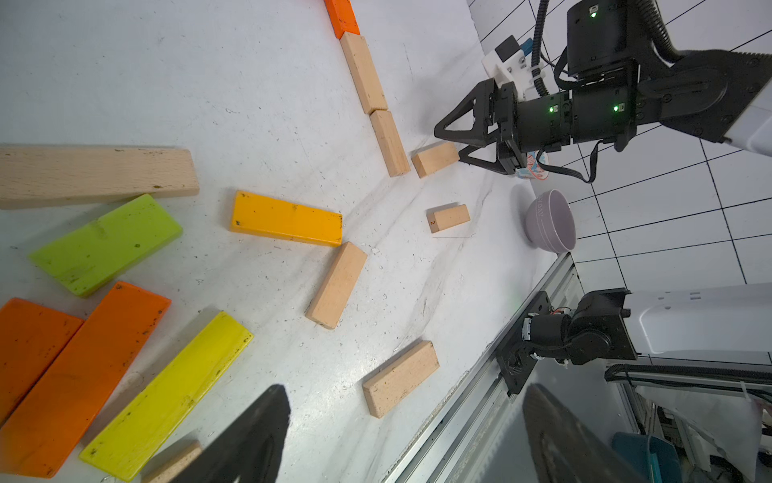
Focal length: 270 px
How far ahead of the fingertips, along the gripper's axis, is the natural wood block at column 387, row 388?
A. 3.6 cm B. 6.3 cm C. 11.0 cm
C
How far ahead of the fingertips, along the gripper's axis, is the yellow block at column 127, row 443, in cm?
2.5 cm
to point at the yellow block at column 127, row 443 how must the gripper move in left right and up down
A. left 15.1 cm, down 7.2 cm B. right 15.1 cm, down 7.2 cm C. left 15.1 cm, up 7.2 cm D. right 15.1 cm, up 7.2 cm
A
Is the natural wood block at column 387, row 388 right of the gripper or left of it?
A. right B. left
B
